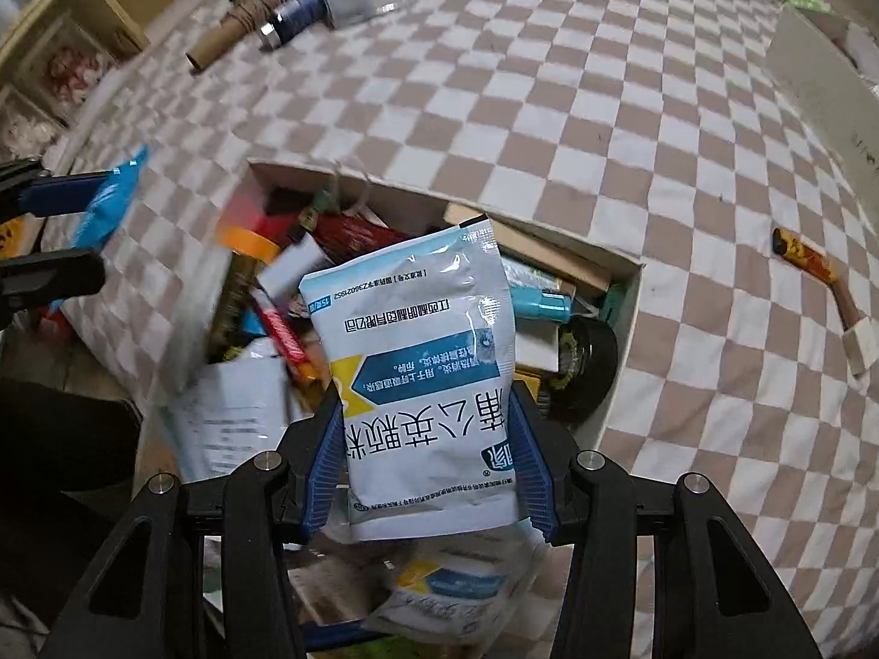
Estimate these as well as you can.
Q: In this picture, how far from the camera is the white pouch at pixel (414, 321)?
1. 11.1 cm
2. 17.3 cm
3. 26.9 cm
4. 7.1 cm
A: 1
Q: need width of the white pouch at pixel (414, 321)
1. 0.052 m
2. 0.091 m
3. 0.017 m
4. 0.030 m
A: 1
